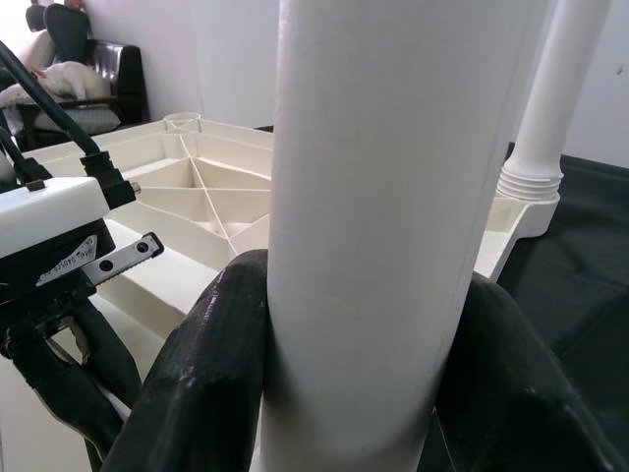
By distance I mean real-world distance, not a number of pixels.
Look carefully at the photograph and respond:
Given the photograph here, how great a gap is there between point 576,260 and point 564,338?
0.129 meters

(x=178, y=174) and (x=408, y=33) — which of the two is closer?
(x=408, y=33)

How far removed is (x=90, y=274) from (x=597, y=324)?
1.095 feet

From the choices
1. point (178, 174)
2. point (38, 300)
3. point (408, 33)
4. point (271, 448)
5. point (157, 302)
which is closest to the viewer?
point (408, 33)

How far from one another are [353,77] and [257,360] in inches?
1.69

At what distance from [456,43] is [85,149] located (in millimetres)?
160

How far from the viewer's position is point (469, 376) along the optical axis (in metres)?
0.062

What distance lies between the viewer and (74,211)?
14.7cm

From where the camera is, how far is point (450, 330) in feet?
0.212

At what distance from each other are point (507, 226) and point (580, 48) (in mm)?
145

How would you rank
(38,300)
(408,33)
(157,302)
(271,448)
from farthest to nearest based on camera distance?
(157,302) > (38,300) > (271,448) > (408,33)

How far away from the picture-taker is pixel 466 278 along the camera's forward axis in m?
0.063

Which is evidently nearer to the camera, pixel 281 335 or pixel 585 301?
pixel 281 335

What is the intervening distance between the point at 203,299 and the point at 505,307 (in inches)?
1.98

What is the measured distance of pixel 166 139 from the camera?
53.7 cm

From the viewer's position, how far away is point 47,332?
0.608ft

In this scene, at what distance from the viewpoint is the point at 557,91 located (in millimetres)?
305

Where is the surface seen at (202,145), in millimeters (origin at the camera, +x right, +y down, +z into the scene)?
(-155, -119, 548)

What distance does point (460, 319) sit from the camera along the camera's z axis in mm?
67

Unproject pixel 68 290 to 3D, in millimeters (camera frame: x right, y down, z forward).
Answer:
(-112, 27, 179)

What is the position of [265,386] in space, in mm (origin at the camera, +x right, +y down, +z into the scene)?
(-9, 28, 70)

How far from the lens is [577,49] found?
0.287m

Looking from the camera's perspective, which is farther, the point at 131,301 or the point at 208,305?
the point at 131,301
